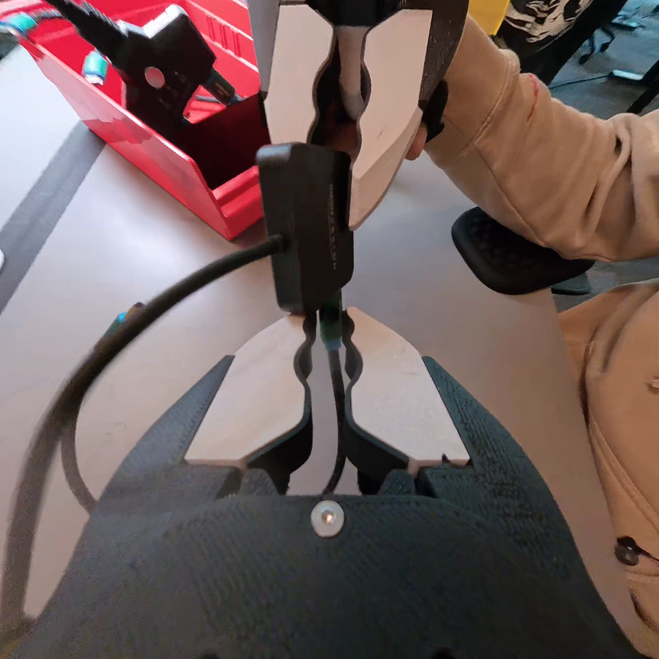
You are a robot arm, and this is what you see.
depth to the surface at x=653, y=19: 271.3 centimetres.
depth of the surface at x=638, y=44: 245.9 centimetres.
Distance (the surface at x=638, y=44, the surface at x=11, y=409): 455.9 centimetres.
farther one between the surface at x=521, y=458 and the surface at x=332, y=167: The surface at x=332, y=167.
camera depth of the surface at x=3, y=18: 26.0 centimetres.
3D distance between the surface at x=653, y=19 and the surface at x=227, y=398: 516.0 centimetres.
